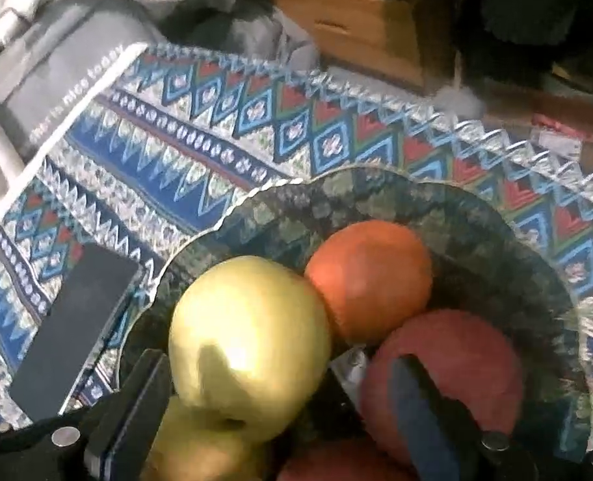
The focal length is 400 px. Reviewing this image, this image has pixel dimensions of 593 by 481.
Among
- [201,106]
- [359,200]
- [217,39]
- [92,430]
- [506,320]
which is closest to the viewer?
[92,430]

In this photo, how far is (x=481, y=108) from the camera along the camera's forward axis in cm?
60.3

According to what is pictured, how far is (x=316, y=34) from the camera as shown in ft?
2.474

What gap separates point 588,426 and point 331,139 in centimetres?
23.0

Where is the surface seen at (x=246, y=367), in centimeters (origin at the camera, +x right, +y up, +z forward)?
(-1.9, -4.7, 14.3)

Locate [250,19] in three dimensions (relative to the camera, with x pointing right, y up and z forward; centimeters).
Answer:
(-8.6, 43.3, 69.7)

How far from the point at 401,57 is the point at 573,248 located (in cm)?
57.7

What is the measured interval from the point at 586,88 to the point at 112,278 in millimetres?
716

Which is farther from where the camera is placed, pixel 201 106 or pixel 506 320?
pixel 201 106

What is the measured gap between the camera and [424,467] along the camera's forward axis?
81 millimetres

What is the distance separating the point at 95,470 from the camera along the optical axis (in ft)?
0.198

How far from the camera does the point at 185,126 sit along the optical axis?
1.107 ft

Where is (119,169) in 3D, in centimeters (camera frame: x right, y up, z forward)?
(-16.5, 6.9, 34.7)

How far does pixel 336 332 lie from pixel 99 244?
237 millimetres

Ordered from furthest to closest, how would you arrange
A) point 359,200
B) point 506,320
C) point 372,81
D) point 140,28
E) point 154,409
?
1. point 372,81
2. point 140,28
3. point 359,200
4. point 506,320
5. point 154,409

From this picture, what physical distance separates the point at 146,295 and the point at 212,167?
0.361 ft

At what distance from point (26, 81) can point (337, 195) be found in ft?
1.272

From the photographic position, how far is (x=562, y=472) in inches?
2.51

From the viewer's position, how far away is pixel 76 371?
0.855 feet

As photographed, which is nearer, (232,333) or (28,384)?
(232,333)

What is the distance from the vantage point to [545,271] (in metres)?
0.152

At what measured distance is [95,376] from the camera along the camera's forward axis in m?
0.264

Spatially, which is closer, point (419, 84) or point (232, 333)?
point (232, 333)
